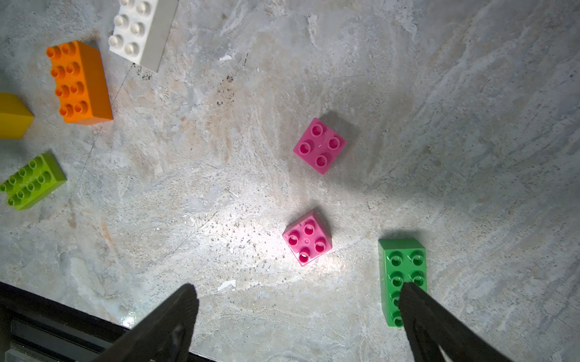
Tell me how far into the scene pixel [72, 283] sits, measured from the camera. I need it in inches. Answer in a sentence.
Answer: That's 8.7 inches.
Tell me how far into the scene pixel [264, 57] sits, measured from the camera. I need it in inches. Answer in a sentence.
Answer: That's 7.1 inches.
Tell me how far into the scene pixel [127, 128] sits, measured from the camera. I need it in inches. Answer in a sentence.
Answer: That's 7.8 inches.
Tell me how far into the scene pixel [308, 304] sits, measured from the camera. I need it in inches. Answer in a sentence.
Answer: That's 7.8 inches.
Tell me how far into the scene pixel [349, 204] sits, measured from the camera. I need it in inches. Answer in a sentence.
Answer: That's 7.3 inches.
